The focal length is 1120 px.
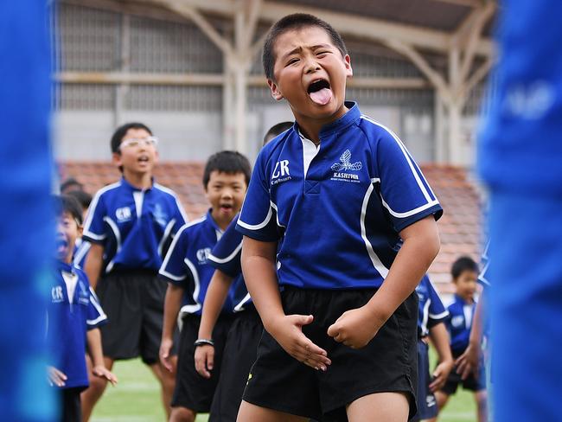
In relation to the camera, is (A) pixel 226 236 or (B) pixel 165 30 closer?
(A) pixel 226 236

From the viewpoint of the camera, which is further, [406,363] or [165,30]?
[165,30]

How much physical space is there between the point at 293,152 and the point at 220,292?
1290 millimetres

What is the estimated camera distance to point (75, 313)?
191 inches

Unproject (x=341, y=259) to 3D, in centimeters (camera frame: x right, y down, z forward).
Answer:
(17, 14, 311)

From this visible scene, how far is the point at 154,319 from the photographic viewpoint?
686cm

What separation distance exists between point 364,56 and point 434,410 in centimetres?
1803

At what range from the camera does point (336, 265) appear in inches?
123

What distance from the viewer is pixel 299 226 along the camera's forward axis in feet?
10.4

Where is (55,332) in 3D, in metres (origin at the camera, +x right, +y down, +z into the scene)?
(-0.95, 0.51, 4.71)

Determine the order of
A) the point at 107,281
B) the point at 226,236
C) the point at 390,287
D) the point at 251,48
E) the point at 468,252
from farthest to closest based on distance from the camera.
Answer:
1. the point at 251,48
2. the point at 468,252
3. the point at 107,281
4. the point at 226,236
5. the point at 390,287

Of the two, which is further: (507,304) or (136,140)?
(136,140)

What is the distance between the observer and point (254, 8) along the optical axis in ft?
70.2

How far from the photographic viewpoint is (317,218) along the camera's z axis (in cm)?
313

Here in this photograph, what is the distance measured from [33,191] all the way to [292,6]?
2107 centimetres

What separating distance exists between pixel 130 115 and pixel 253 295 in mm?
19600

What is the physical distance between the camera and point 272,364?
3.19 m

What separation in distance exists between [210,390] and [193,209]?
44.1ft

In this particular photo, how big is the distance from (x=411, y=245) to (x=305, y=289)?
369mm

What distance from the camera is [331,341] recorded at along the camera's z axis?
10.2 feet

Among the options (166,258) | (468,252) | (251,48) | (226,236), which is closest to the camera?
(226,236)

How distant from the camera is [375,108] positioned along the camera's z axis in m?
23.4

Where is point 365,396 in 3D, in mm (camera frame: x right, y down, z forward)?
(226, 497, 2990)
